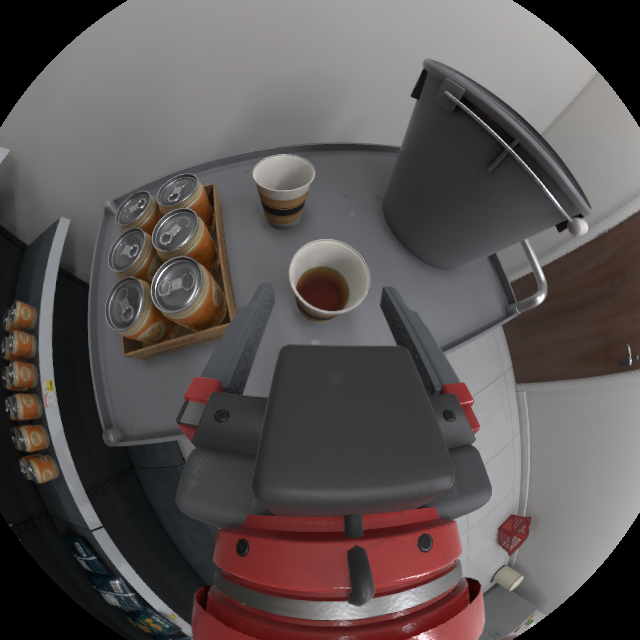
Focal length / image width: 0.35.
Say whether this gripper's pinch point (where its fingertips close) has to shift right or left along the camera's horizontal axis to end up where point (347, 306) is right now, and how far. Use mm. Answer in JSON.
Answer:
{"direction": "right", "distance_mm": 22}

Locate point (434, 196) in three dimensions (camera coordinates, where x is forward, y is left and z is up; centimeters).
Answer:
(21.6, -13.7, 14.7)

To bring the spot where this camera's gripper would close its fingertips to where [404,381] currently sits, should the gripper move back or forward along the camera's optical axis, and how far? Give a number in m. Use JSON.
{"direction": "back", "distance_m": 0.126}

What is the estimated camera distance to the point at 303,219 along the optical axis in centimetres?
32.5

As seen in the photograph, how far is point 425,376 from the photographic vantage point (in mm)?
89

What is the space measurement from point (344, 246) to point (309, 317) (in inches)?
3.47

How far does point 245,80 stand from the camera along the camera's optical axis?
33.6 cm

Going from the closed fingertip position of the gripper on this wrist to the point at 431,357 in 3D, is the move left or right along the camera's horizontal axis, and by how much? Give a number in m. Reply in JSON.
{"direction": "right", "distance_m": 0.045}

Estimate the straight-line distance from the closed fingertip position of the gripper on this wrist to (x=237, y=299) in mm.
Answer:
162

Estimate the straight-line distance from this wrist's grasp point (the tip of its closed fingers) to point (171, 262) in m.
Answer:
0.163

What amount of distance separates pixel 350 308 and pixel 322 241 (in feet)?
0.239

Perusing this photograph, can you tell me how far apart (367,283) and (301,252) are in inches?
2.75

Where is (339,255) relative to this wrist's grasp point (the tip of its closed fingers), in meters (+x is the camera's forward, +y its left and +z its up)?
(0.063, -0.014, 0.049)

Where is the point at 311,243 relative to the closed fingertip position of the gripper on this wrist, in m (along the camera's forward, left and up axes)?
(0.043, 0.015, 0.055)

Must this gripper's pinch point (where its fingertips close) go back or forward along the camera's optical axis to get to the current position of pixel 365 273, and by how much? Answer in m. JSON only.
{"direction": "forward", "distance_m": 0.046}

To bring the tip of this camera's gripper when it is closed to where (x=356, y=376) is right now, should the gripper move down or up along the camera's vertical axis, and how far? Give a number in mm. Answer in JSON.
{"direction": "down", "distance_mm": 30}

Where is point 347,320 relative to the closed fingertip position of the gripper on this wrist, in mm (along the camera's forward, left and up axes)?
(129, -30, -20)

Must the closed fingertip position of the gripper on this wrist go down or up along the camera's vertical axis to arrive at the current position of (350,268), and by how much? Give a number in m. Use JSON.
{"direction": "up", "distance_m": 0.036}

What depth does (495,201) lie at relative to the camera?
0.519ft

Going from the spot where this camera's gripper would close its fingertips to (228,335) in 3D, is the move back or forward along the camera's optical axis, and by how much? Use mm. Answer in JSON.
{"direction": "back", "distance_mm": 62}
